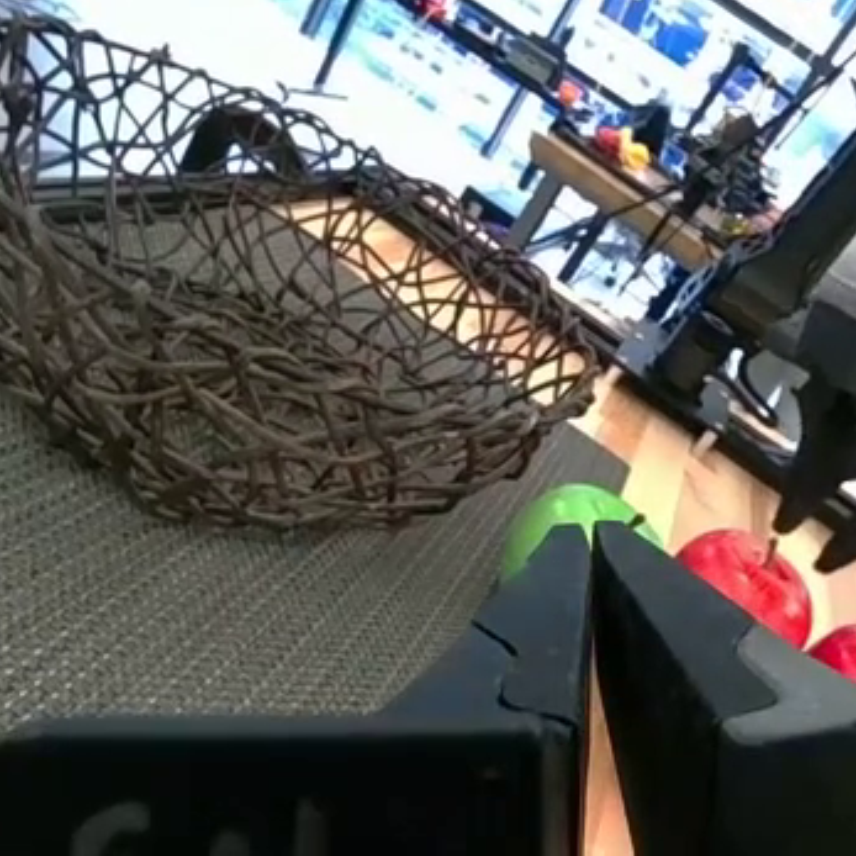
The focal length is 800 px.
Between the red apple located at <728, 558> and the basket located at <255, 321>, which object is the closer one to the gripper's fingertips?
the red apple
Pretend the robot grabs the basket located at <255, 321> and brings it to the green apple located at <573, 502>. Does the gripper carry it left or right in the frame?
right
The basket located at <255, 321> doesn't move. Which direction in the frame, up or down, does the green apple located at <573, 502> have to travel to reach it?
up
